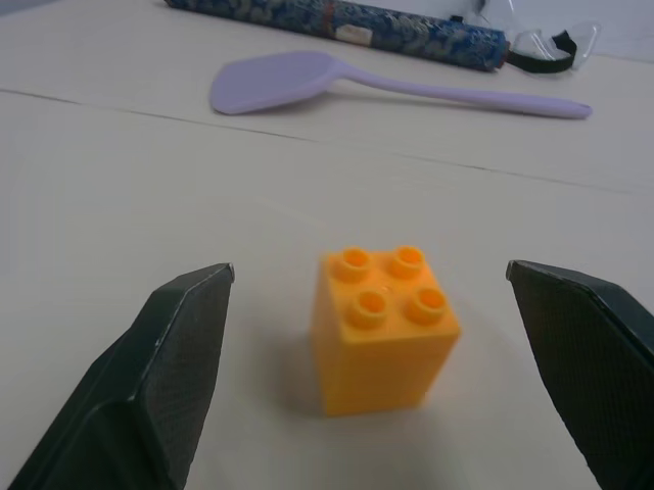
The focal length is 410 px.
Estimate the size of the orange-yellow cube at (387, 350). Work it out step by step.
True size ≈ 4.6 cm
Opposite edges: (376, 252), (394, 408)
Size in the image = √((394 − 376)² + (408 − 252)²) = 157 px
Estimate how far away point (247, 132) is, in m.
0.240
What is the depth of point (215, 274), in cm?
8.8
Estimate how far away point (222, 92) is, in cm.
27.6
